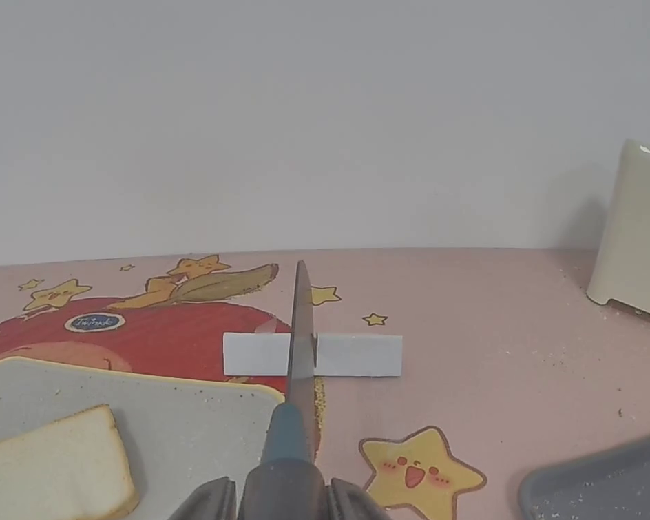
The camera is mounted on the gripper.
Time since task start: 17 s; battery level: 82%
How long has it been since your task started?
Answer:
It has been 17 seconds since the task started.
What distance separates pixel (419,326) from the camera?
Answer:
Approx. 28.4 centimeters
Which would the camera see as farther away: the white block at (249,353) or pixel (400,458)?
Answer:
The white block at (249,353)
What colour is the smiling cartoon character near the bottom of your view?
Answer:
Yellow
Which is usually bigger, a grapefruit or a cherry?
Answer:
A grapefruit
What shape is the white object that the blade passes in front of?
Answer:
It is a long rectangular block.
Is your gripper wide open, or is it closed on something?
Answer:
It is closed on the handle of a knife.
